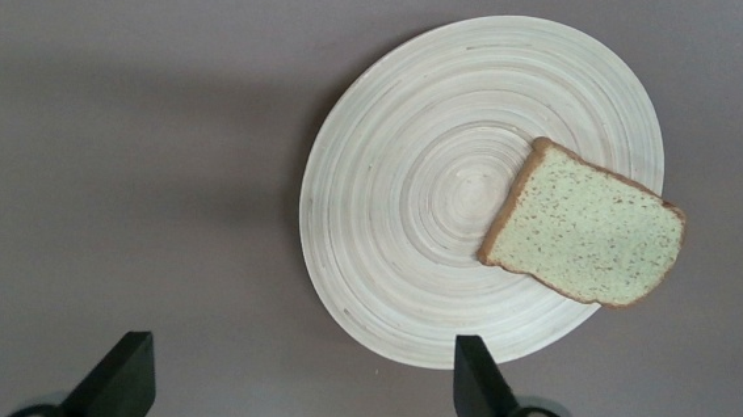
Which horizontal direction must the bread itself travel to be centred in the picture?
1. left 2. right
1. left

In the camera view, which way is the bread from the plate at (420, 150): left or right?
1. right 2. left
1. right

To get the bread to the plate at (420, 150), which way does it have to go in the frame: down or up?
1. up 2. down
1. up

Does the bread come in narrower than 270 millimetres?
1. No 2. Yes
2. Yes

